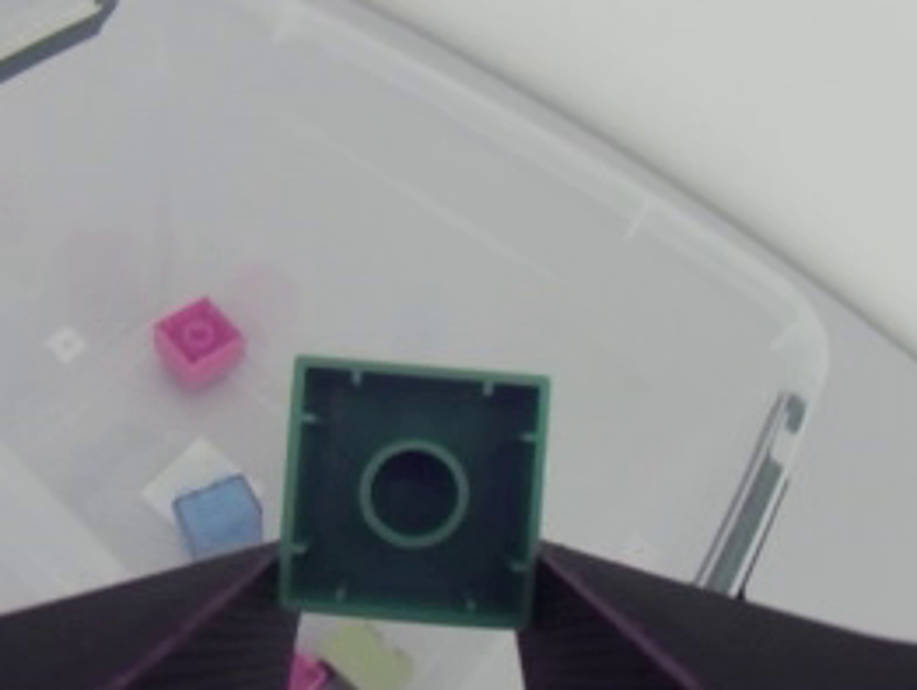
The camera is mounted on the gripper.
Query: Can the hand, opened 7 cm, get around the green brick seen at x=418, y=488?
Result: yes
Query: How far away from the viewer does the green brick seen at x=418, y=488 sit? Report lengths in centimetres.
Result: Roughly 9.8 cm.
